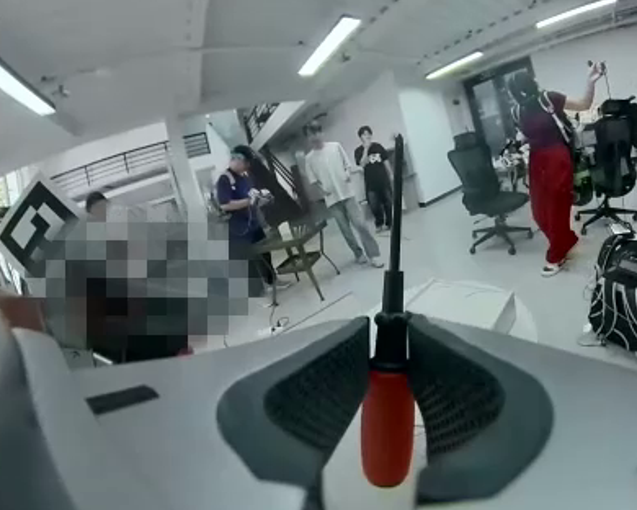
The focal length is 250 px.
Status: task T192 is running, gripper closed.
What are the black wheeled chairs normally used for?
Sitting at a desk
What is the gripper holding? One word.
Screwdriver
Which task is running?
Task T192
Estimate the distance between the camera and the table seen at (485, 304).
The table seen at (485, 304) appears at a camera distance of 0.47 m.
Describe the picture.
A gripper holds a red-handled screwdriver upright in a bright white room where several people stand among chairs and equipment, with part of the left side pixelated.
